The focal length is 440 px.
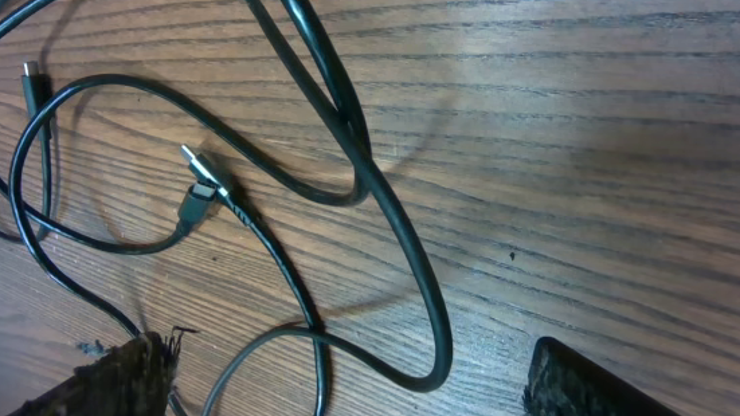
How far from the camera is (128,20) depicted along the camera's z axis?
188mm

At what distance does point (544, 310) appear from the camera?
15.1cm

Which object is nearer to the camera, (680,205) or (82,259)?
(680,205)

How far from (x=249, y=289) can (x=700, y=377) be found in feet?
0.57

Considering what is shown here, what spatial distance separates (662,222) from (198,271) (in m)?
0.20

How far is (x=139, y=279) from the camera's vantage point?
0.791 ft

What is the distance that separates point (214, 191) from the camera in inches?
7.20

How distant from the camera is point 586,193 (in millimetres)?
135

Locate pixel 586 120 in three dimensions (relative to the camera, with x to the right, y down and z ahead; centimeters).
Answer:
(6.3, -2.6, 12.8)

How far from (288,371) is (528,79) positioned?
0.17m

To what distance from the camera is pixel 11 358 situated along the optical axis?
0.35 metres

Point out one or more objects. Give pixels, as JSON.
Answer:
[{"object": "cables", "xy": [392, 220]}]

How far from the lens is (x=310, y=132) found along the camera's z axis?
16.7 cm

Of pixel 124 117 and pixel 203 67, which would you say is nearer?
pixel 203 67

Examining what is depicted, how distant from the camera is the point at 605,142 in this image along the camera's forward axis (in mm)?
128

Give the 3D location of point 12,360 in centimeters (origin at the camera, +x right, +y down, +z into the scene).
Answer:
(-29.0, 12.4, 34.5)

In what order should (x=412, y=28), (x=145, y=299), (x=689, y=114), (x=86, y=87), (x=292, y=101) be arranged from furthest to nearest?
(x=145, y=299), (x=86, y=87), (x=292, y=101), (x=412, y=28), (x=689, y=114)

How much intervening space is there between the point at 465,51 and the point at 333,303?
4.50 inches
